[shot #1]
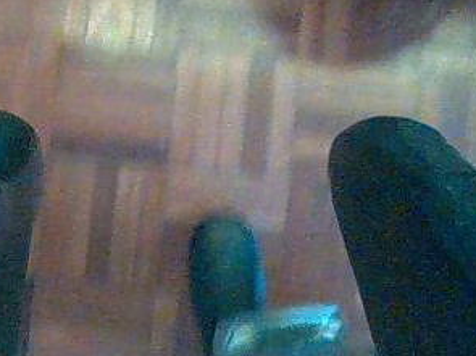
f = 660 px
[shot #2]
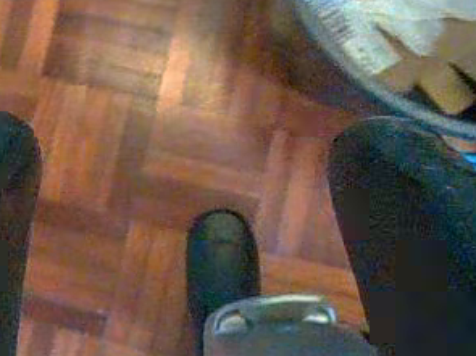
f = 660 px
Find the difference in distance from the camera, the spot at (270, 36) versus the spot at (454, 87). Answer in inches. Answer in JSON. {"answer_in": 5.7}
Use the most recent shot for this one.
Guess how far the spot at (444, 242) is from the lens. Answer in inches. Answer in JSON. {"answer_in": 3.0}
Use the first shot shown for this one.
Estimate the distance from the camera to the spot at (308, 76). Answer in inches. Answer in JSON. {"answer_in": 26.4}
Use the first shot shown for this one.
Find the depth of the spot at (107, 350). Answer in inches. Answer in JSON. {"answer_in": 26.0}
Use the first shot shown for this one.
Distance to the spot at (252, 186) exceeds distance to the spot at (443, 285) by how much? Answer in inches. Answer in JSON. {"answer_in": 23.4}
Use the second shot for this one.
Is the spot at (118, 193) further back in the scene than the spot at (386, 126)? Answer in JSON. {"answer": true}
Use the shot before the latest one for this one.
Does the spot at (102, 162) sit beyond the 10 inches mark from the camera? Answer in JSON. {"answer": true}
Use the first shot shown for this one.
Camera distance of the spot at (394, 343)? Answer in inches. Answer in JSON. {"answer_in": 3.5}
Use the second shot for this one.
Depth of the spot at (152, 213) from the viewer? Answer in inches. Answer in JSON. {"answer_in": 25.7}
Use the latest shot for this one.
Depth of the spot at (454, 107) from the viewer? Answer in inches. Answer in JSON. {"answer_in": 20.3}
